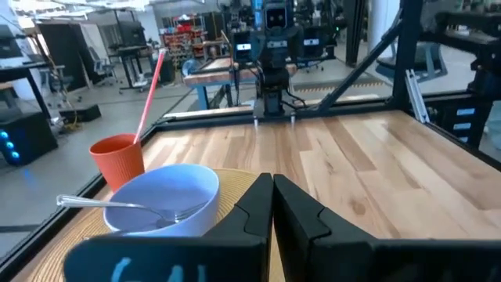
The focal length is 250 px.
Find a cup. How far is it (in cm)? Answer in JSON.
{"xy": [115, 153], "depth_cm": 40.4}
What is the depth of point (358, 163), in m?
0.498
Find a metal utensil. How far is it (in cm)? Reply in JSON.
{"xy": [171, 215], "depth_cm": 36.9}
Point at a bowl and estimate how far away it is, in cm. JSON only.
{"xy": [176, 186], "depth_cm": 39.9}
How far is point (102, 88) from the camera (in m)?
5.363
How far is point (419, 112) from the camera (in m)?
0.661
